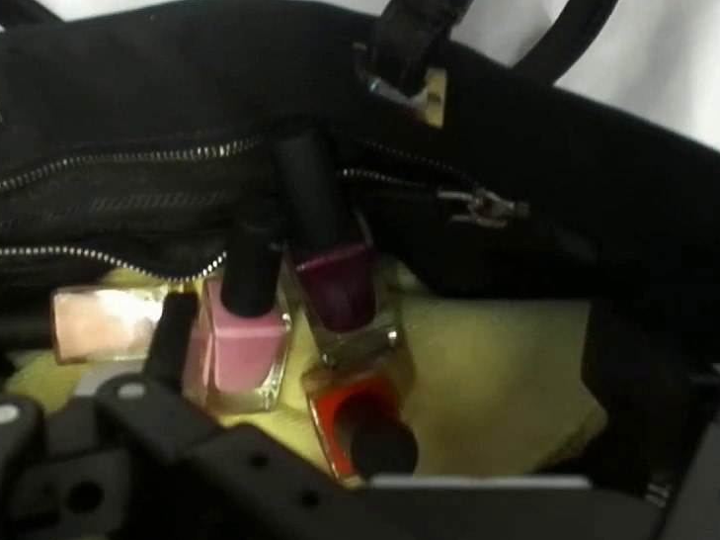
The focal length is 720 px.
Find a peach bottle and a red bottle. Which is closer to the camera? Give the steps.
Peach bottle: pixel (103, 327), depth ≈ 25.0 cm
Red bottle: pixel (345, 403), depth ≈ 22.0 cm
Comparison: 22.0 < 25.0
Answer: red bottle
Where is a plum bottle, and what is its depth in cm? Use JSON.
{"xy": [335, 292], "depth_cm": 22.3}
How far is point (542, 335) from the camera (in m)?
0.220
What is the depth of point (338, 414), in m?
0.218
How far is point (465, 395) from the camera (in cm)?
22.9
